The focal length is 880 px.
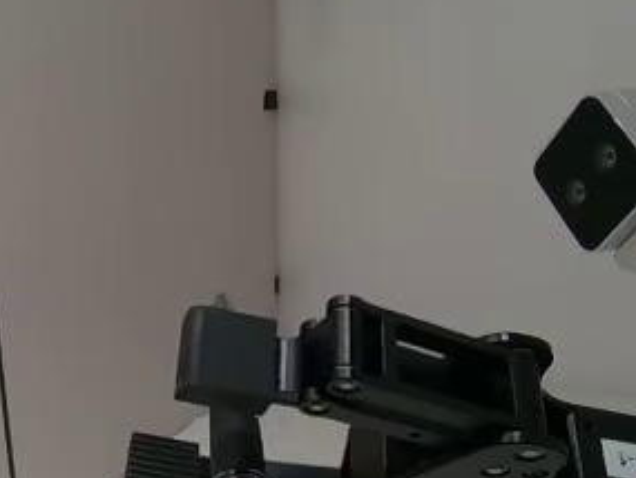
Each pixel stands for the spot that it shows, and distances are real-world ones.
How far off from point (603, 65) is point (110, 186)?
393mm

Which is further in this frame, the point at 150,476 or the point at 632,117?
the point at 632,117

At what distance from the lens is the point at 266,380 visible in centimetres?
16.6

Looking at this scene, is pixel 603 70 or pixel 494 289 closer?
pixel 603 70

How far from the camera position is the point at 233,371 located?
16.3 cm

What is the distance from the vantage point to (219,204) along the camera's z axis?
2.430 ft

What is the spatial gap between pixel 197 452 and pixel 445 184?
577 millimetres

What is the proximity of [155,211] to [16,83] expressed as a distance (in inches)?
6.87

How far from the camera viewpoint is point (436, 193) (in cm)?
78.2

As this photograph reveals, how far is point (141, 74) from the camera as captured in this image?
0.617m

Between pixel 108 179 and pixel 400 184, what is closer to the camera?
pixel 108 179

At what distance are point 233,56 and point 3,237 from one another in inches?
12.04

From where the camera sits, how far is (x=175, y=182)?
26.46 inches

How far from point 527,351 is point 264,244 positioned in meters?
0.656

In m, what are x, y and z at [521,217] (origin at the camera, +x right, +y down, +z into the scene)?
(0.168, -0.017, 0.763)

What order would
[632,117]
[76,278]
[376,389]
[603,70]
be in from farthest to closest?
[603,70]
[76,278]
[632,117]
[376,389]

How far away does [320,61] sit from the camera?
785 mm

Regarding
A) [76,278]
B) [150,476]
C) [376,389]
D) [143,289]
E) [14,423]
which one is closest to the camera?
[376,389]

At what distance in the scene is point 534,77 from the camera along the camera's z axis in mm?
732

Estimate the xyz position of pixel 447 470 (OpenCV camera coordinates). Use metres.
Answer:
(0.026, 0.047, 0.181)

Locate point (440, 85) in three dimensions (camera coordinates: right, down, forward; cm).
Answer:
(10.1, -12.8, 75.8)

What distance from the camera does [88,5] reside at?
55.3 cm

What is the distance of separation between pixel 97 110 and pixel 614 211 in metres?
0.373
